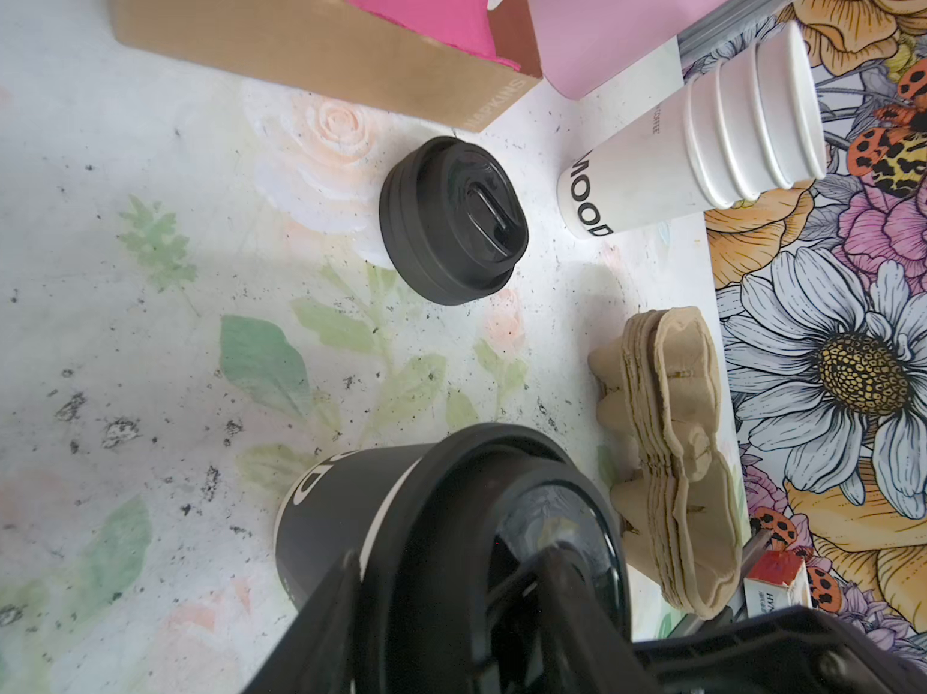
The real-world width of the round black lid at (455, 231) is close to 86 millimeters.
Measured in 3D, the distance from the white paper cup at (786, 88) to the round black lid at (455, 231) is 200 millimeters.
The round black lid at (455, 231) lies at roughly 208 millimeters from the camera.
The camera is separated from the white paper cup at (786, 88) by 222 millimeters.
